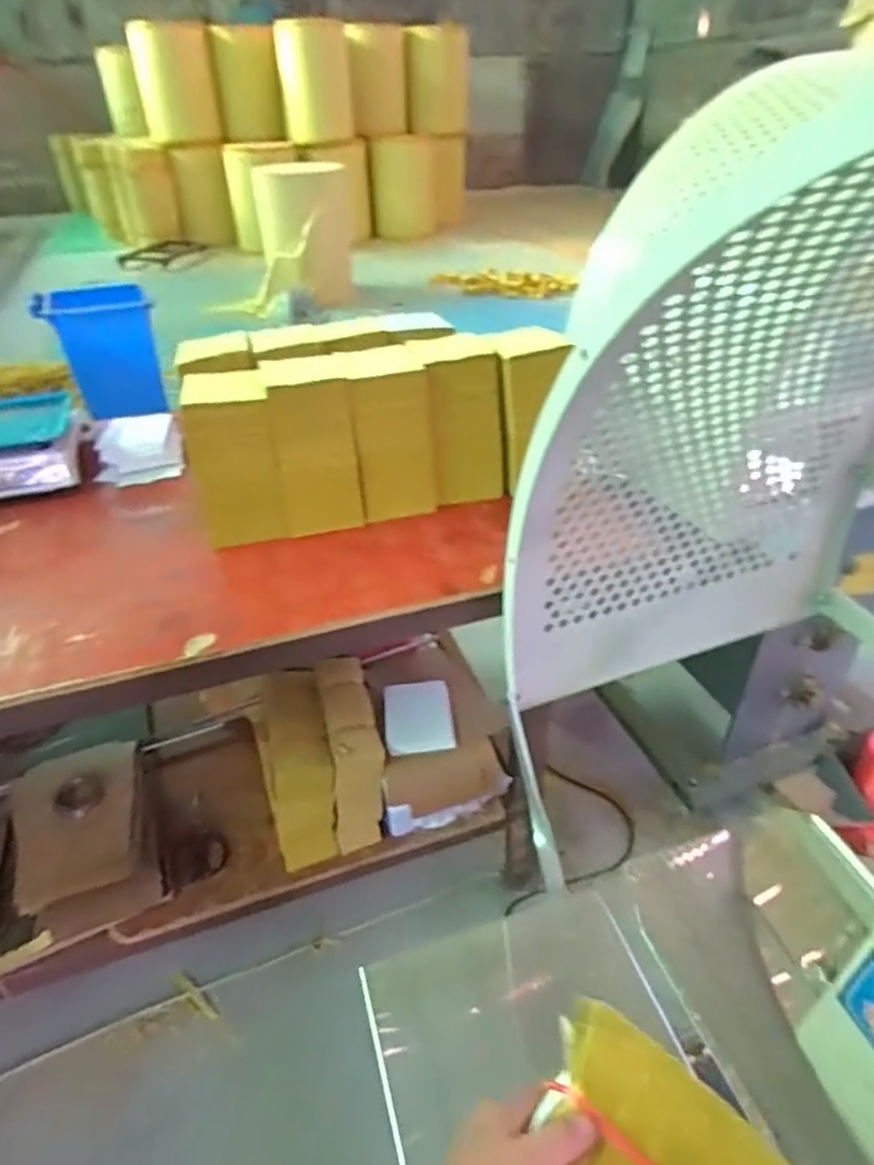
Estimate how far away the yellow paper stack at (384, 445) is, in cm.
106.2
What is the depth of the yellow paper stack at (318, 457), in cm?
102.6
